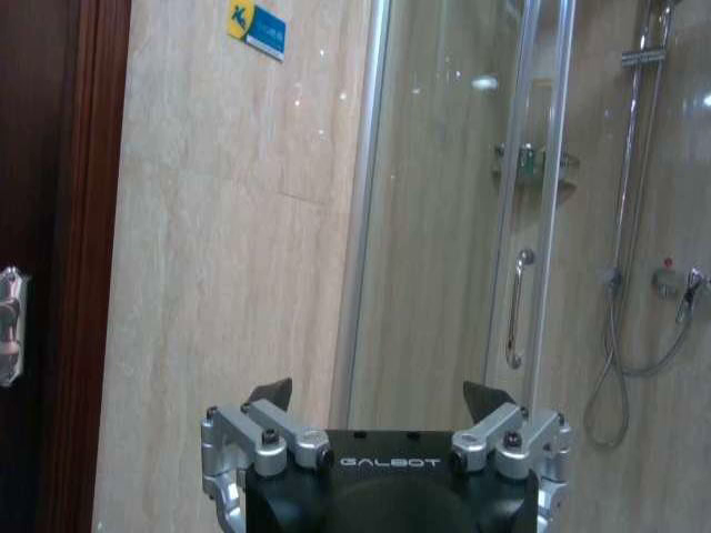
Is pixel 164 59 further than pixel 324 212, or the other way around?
pixel 324 212

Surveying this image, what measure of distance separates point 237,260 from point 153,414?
256 millimetres

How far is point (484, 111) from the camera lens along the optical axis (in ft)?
2.256

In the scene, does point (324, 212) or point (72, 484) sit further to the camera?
point (324, 212)

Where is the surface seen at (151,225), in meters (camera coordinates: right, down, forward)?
(-0.369, -0.053, 0.608)

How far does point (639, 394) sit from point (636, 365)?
6.9 cm

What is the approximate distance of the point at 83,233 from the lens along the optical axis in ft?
1.760

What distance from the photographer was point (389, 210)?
2.774 ft

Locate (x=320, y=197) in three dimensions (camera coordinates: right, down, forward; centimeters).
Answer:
(-10.7, -12.3, 83.9)

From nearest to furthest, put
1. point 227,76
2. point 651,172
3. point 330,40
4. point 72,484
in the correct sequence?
point 72,484 < point 227,76 < point 330,40 < point 651,172

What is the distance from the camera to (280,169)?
764mm

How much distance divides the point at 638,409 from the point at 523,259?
89.1 centimetres

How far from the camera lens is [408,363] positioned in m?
0.771

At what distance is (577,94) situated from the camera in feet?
4.443

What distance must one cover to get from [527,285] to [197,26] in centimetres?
67.3

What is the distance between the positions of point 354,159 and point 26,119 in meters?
0.613

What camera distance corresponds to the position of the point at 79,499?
548 mm

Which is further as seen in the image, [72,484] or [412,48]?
[412,48]

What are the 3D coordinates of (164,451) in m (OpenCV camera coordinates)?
(-0.371, 0.254, 0.649)

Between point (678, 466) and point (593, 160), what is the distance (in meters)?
0.791

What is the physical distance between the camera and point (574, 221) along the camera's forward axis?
1347 millimetres

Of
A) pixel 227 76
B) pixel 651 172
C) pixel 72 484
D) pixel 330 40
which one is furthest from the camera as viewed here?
pixel 651 172

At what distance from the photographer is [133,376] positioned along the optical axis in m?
0.605
